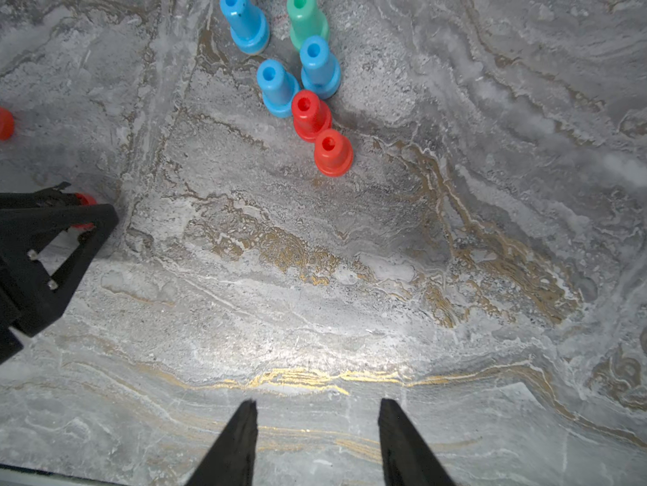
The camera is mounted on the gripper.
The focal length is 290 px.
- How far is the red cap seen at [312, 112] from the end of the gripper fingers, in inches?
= 5.9
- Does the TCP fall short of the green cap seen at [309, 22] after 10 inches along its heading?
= nope
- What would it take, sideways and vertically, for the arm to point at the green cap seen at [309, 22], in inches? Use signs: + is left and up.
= (0.4, 4.9)
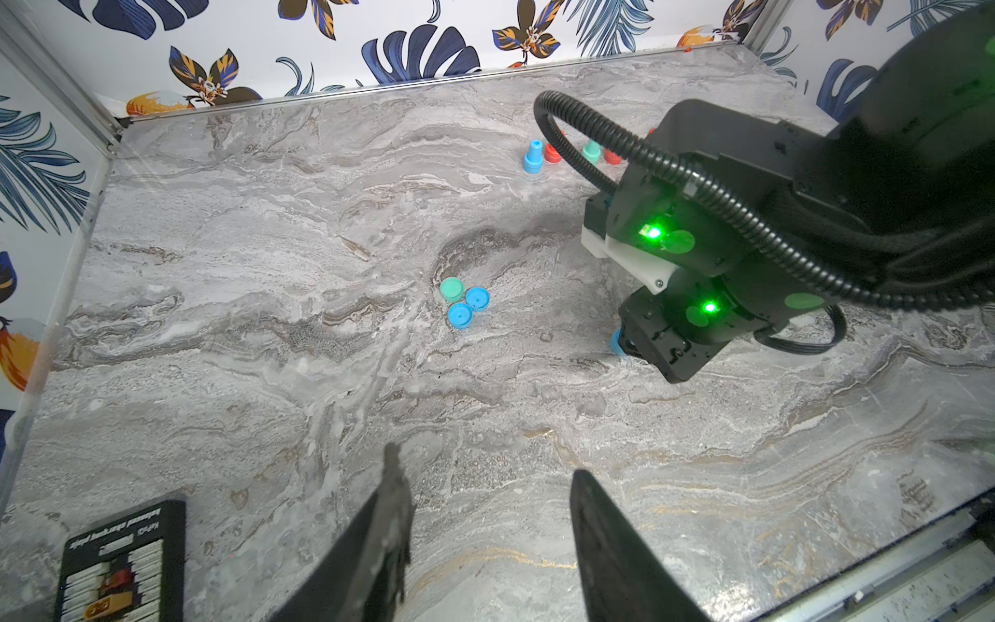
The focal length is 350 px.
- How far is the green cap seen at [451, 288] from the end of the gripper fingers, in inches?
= 11.9
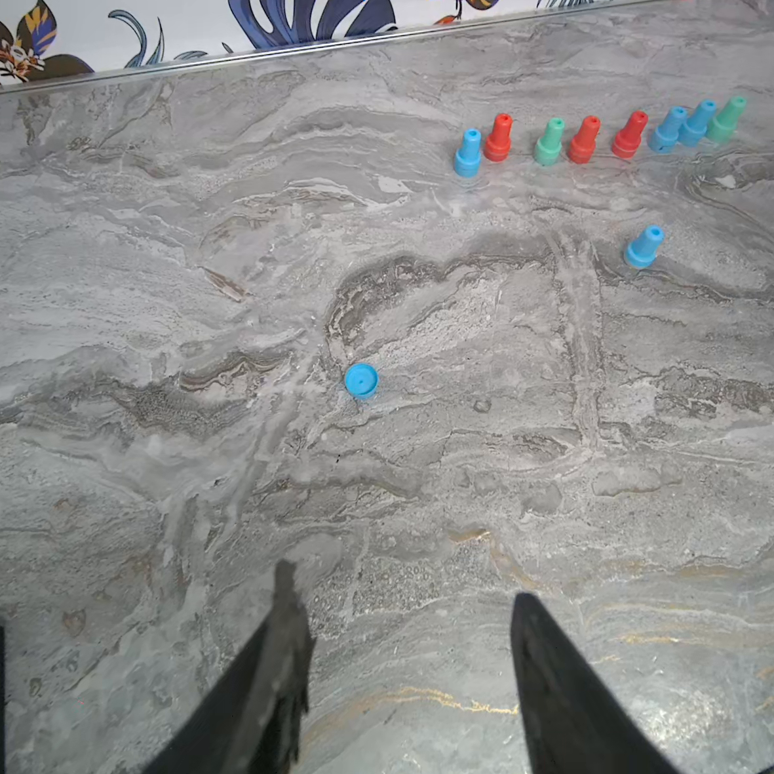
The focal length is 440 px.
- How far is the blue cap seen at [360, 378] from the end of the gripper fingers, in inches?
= 10.1
